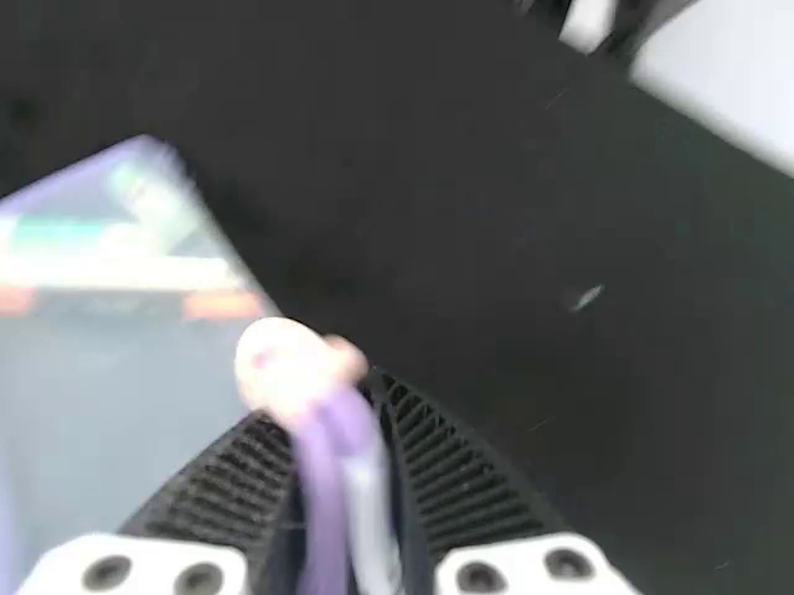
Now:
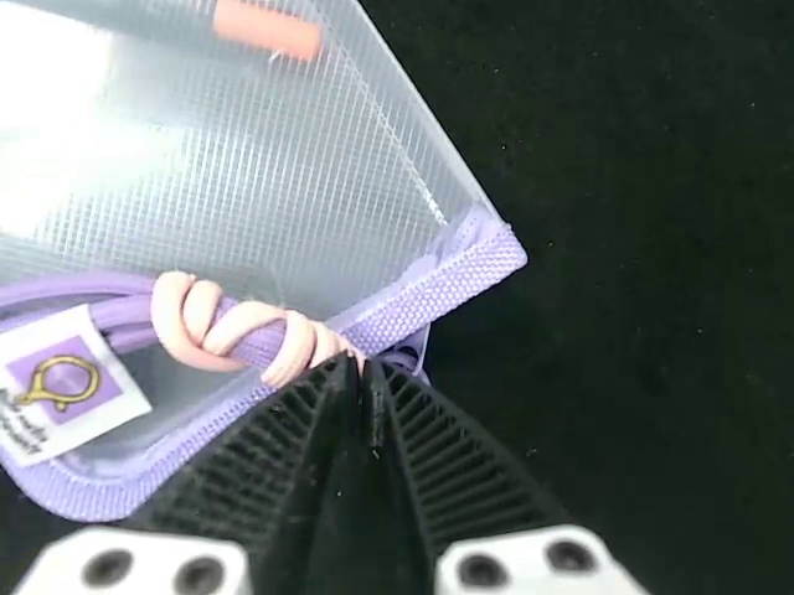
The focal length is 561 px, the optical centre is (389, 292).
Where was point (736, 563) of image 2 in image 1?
out of view
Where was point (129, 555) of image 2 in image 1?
on the gripper
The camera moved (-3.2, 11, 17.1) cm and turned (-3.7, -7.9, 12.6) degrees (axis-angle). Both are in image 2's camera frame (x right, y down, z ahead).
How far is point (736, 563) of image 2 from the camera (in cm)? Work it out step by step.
Same point in image 1: out of view, so can't triangulate
Depth: about 17.8 cm
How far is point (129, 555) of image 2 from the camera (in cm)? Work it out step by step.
Same point in image 1: it moves with the camera, so can't triangulate
Depth: about 7.7 cm
